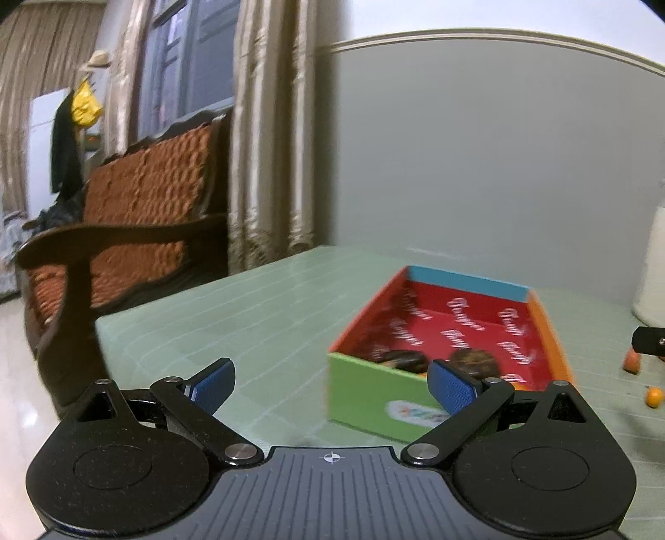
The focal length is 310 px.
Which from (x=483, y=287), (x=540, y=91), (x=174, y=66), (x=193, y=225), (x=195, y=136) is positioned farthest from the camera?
(x=174, y=66)

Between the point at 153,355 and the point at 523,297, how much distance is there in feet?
1.365

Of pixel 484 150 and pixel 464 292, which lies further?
pixel 484 150

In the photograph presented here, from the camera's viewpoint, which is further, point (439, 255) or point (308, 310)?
point (439, 255)

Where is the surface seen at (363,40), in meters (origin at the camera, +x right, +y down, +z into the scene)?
(0.081, -0.612, 0.593)

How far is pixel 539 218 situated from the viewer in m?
0.508

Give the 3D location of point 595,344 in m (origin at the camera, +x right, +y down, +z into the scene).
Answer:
(0.352, 0.078, 0.296)

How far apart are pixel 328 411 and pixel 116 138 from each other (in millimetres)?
1989

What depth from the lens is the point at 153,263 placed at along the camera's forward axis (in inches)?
35.16

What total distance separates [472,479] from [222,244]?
82.0 centimetres

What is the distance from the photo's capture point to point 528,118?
46.3cm

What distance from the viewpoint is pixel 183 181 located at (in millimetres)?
813

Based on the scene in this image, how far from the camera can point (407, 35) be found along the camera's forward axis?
535mm

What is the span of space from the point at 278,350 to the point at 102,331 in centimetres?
23.0

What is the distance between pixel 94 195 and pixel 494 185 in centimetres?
197.5

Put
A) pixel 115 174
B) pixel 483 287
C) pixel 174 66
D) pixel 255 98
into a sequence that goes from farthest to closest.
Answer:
pixel 174 66, pixel 115 174, pixel 255 98, pixel 483 287

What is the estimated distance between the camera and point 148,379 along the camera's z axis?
236 mm

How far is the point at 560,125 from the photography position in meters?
0.428

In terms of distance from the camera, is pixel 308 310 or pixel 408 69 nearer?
pixel 308 310

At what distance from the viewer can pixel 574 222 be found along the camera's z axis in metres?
0.466

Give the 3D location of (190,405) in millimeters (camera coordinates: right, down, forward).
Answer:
(-41, 34, 78)

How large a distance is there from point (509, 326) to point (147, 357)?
41.4 centimetres

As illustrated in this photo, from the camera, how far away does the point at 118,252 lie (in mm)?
1083
